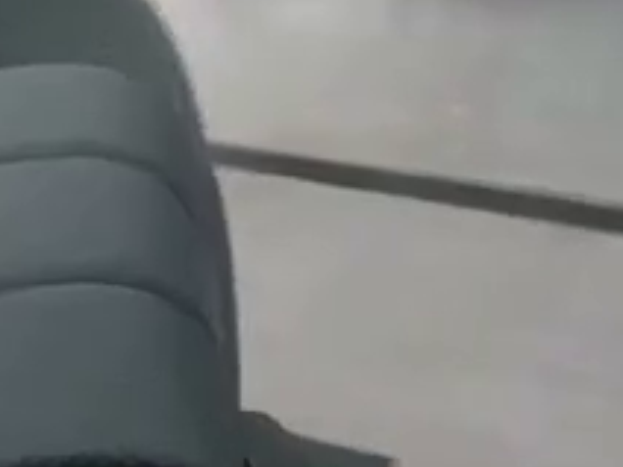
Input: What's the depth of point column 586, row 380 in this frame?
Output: 1.61 m
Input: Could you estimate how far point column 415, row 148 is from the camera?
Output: 2.12 m
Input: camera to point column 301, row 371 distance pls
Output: 1.64 m
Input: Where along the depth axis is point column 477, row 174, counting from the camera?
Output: 2.04 m
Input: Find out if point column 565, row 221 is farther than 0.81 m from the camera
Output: yep
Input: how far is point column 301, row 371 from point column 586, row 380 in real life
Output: 0.44 m
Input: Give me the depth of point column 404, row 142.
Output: 2.12 m
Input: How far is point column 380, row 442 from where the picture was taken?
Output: 1.52 m
